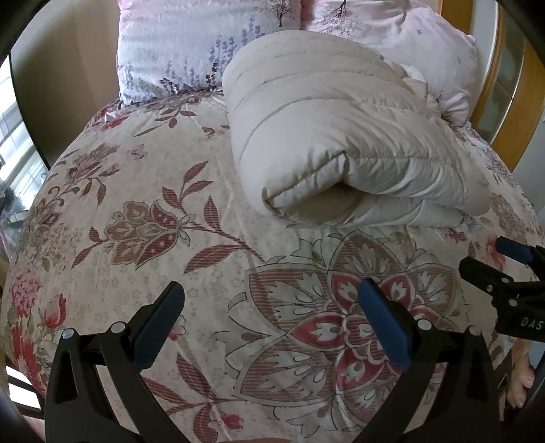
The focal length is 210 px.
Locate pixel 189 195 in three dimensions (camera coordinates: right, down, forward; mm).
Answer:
(-75, -24, 180)

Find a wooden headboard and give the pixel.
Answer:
[521,116]

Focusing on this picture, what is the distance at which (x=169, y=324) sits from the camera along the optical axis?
0.279 feet

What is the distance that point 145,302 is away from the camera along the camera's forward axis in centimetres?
12.1

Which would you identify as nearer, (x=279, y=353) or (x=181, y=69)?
(x=279, y=353)

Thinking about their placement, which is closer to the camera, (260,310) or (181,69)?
(260,310)

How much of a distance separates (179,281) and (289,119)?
124 mm

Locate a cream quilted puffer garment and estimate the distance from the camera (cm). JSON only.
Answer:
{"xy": [334, 147], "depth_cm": 8.2}

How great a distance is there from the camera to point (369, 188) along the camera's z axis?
101mm

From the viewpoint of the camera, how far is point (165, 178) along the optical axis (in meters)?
0.194

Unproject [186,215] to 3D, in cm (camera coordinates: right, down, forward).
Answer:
(-7.1, -0.5, 16.7)

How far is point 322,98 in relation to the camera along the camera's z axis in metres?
0.098

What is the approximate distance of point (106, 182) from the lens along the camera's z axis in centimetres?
19.0

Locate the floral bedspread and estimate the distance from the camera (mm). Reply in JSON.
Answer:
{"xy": [143, 259], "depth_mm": 140}

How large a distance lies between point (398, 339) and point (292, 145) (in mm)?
93

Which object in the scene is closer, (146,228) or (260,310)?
(260,310)

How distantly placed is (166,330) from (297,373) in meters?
0.078

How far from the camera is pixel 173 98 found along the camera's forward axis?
0.314m

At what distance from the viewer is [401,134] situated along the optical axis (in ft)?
0.296

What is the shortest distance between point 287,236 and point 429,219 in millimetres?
121
